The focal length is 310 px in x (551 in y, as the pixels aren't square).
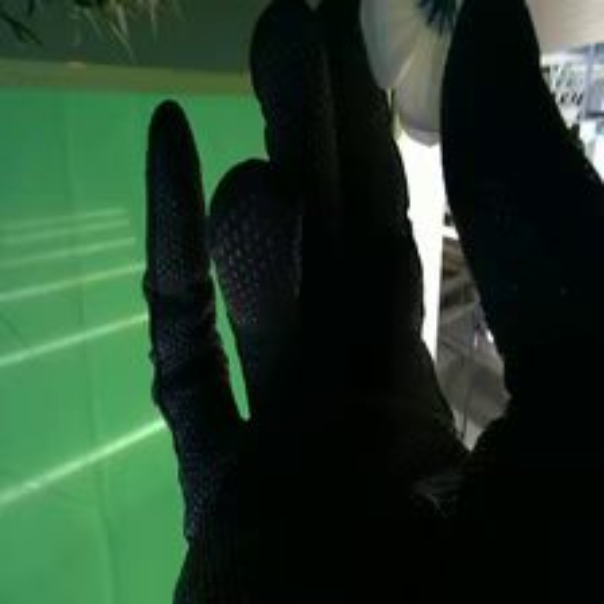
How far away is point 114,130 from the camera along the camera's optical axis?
67.1 cm

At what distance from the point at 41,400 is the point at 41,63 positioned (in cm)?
61.6

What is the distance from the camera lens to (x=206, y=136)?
752 mm

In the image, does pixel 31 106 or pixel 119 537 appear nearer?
pixel 31 106

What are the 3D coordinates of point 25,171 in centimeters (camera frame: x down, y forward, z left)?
(-14.3, 60.3, 55.7)

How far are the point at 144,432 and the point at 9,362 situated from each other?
11.03 inches

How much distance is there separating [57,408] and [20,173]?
29.1 centimetres

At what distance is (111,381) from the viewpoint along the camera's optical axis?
73.0cm

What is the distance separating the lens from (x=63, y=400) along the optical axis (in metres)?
0.685

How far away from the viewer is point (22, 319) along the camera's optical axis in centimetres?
63.3

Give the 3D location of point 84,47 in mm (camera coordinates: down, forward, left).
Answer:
(-113, 241, 176)

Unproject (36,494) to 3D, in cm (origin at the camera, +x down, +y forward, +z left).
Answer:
(24.9, 68.4, 60.8)

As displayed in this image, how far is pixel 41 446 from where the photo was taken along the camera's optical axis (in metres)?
0.678

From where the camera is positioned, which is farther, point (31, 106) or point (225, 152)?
point (225, 152)

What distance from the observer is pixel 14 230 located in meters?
0.608

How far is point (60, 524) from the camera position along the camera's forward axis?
71.4cm

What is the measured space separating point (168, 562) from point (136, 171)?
2.012 ft

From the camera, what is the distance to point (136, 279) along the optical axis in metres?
0.733

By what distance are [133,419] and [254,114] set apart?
0.546m

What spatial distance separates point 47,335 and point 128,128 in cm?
30.8
